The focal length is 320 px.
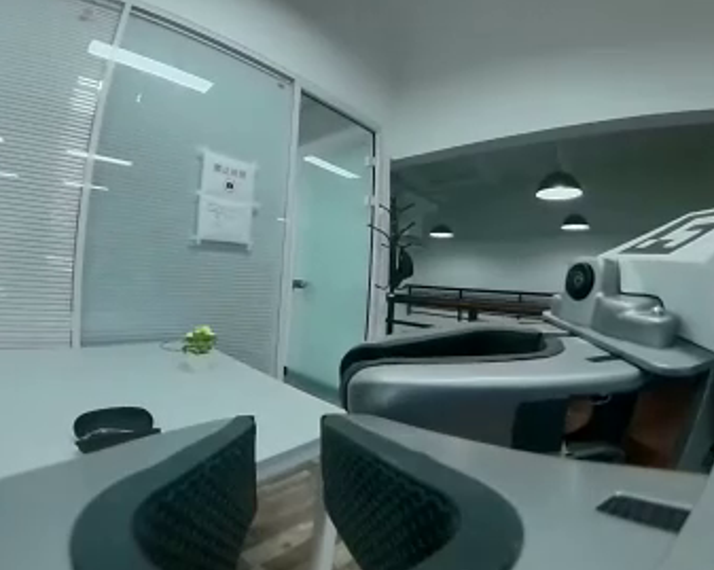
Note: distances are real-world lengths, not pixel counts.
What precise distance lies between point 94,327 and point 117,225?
0.444 metres

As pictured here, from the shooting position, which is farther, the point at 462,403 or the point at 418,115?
the point at 418,115

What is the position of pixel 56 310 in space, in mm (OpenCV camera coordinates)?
(-1146, 121, 900)

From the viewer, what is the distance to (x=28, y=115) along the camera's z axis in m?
0.715

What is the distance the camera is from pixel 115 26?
2.976 ft

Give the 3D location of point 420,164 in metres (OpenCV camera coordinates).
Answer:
(0.553, -0.997, 2.594)

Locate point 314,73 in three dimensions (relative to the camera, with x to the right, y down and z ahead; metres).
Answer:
(-0.236, -1.425, 1.880)

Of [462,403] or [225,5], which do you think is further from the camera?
[225,5]

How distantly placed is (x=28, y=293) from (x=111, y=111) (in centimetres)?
83.8

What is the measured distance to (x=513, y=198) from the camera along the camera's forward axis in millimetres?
3932

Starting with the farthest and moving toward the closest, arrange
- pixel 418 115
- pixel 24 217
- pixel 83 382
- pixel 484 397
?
pixel 418 115 → pixel 24 217 → pixel 83 382 → pixel 484 397

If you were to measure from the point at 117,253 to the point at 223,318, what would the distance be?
61.4cm

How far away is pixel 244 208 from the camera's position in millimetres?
1553

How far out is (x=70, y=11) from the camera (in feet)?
2.407

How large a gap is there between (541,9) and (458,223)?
8.796 ft

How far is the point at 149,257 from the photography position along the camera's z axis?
47.11 inches

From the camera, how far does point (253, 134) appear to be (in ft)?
5.129

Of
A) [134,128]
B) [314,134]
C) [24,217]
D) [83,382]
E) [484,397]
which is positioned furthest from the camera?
[314,134]

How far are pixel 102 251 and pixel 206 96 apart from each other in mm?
925

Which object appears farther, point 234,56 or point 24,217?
point 234,56

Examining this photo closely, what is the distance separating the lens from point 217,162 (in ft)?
4.600

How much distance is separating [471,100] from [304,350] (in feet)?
7.177

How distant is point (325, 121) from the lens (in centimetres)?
205.4
